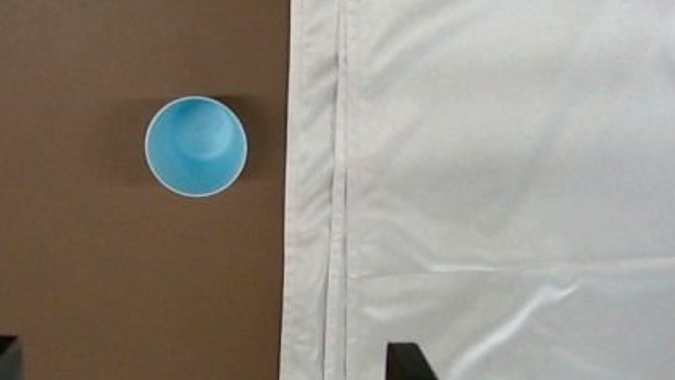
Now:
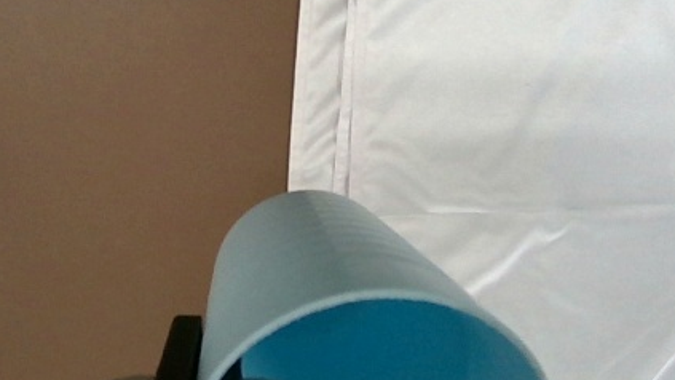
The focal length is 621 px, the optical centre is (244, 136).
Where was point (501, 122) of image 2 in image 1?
[503, 176]
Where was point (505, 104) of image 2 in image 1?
[506, 159]
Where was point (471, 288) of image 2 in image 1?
[480, 347]
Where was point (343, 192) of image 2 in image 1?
[341, 253]
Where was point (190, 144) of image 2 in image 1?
[184, 209]
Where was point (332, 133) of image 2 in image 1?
[327, 194]
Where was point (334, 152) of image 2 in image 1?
[330, 213]
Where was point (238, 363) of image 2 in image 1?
on the gripper
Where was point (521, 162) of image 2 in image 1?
[525, 217]
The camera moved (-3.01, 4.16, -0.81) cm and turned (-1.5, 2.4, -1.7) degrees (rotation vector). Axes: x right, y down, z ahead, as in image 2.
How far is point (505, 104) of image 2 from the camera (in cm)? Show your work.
Match in image 1: (506, 159)
Lens distortion: small
With the camera's turn undone = (506, 159) rotated by (1.5, -2.4, 1.7) degrees = (475, 150)
Shift in y = 150 − 104 = 46 px
Pixels from centre = 150 − 136 = 14 px
Depth = (focal length × move down − pixels from centre × move ahead) / shift = (621 × 4.16 − 14 × (-0.81)) / 46 = (2583.36 − (-11.34)) / 46 = 2594.7 / 46 = 56.4 cm
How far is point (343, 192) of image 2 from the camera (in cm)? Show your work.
Match in image 1: (341, 253)
Lens distortion: small
With the camera's turn undone = (341, 253) rotated by (1.5, -2.4, 1.7) degrees = (311, 238)
Shift in y = 238 − 192 = 46 px
Pixels from centre = 238 − 136 = 102 px
Depth = (focal length × move down − pixels from centre × move ahead) / shift = (621 × 4.16 − 102 × (-0.81)) / 46 = (2583.36 − (-82.62)) / 46 = 2665.98 / 46 = 58.0 cm
